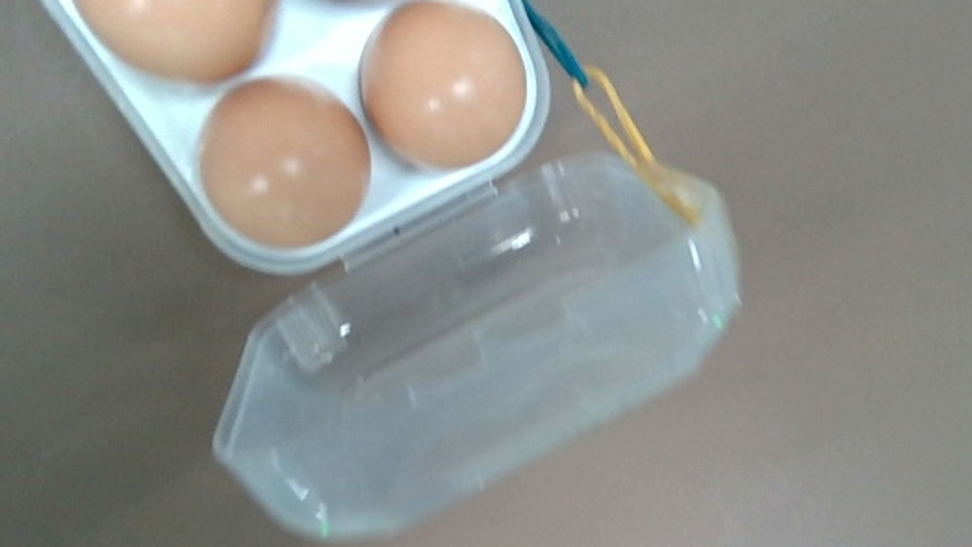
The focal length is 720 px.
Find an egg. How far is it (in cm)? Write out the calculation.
Pixel: (442, 82)
Edges: (443, 0), (443, 169)
Size in pixels = 169 - 0 = 169 px
Actual size ≈ 4.0 cm
Depth = focal length * actual size / size in pixels = 720 * 4.0 / 169 = 17.0 cm
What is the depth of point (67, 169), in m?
0.20
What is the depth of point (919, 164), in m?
0.28
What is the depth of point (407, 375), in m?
0.12
